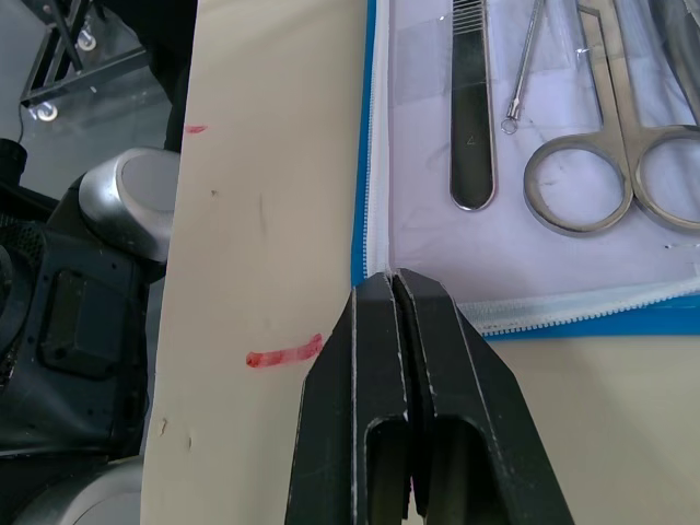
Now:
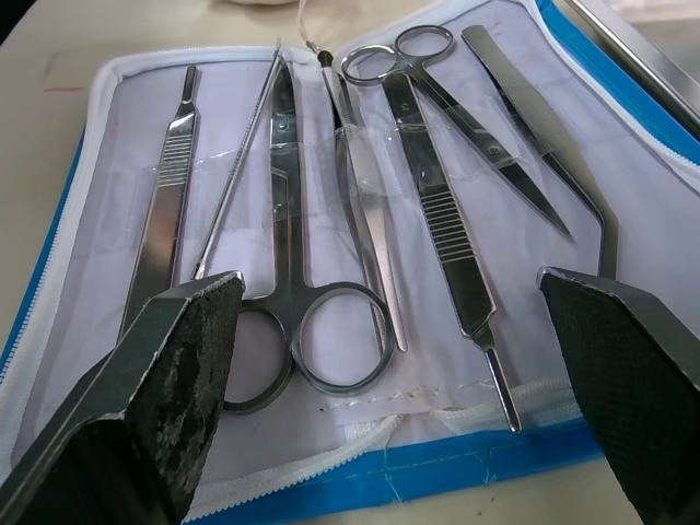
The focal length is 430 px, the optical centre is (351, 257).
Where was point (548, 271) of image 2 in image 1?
out of view
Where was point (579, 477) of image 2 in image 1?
out of view
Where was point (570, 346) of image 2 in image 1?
out of view
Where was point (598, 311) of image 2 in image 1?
out of view
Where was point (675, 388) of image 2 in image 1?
on the gripper
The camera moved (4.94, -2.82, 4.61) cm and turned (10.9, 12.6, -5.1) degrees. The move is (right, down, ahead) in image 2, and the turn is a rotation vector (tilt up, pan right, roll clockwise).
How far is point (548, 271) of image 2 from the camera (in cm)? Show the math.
Same point in image 1: out of view, so can't triangulate
Depth ≈ 9.4 cm
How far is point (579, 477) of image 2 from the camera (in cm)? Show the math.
Same point in image 1: out of view, so can't triangulate
Depth ≈ 7.4 cm
